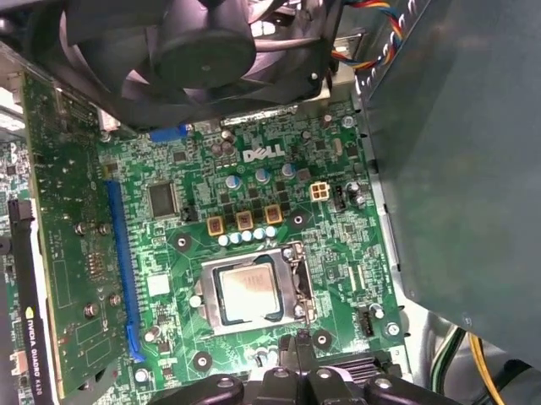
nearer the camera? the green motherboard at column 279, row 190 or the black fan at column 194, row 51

the black fan

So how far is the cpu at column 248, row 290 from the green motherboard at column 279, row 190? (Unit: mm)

65 mm

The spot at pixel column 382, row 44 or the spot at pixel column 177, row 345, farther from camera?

the spot at pixel column 177, row 345

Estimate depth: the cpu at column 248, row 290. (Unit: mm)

203 mm

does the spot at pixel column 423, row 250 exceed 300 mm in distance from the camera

no

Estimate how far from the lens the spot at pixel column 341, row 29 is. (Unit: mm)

173 mm

